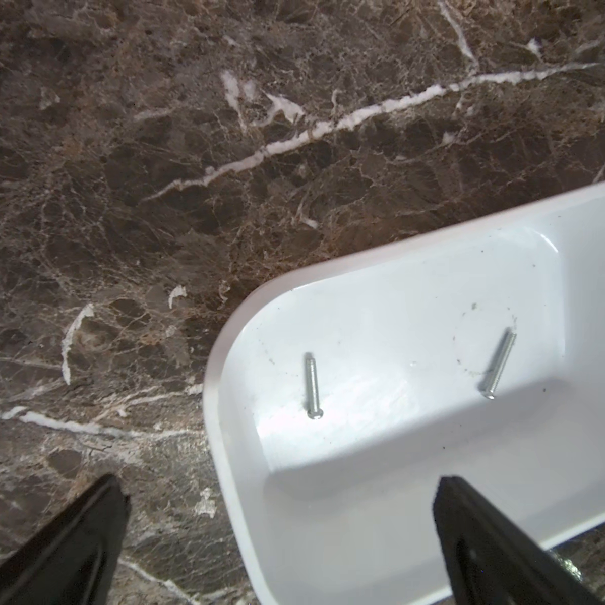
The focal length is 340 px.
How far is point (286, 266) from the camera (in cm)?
19.0
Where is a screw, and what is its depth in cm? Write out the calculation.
Location: (488, 387)
Opposite edges: (485, 397), (510, 329)
Size in the image = √((510 − 485)² + (397 − 329)²) = 72 px
True size ≈ 4.6 cm
Depth = focal length × true size / size in the image = 340 × 4.6 / 72 = 21.7 cm
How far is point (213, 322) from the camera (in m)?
0.187
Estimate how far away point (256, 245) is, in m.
0.185
